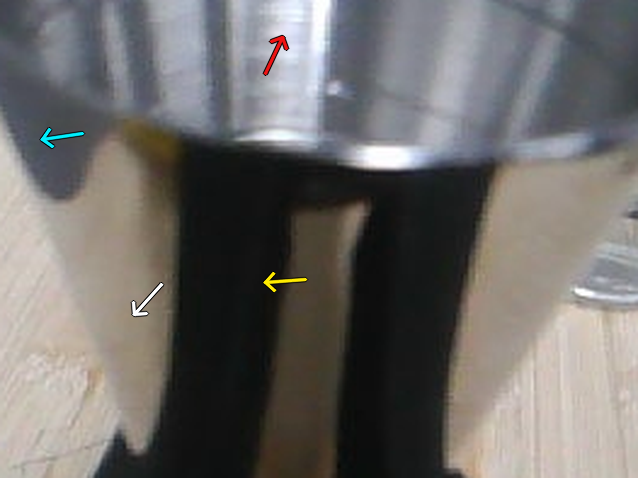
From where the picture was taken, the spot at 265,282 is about 63 mm away.
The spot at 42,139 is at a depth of 66 mm.
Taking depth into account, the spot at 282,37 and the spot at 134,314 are 31 mm apart.
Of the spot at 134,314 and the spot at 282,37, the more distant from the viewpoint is the spot at 282,37.
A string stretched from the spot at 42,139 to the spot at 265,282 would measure 15 mm.
